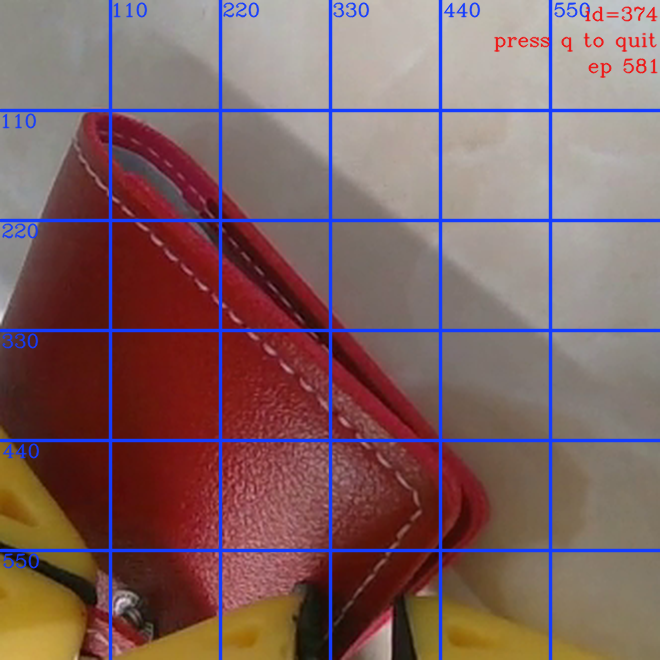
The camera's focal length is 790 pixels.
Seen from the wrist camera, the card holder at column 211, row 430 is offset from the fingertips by 0.018m left.
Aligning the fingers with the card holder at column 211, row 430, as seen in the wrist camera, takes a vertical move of 0.019m up.
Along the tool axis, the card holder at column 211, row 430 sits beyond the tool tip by 0.015m.
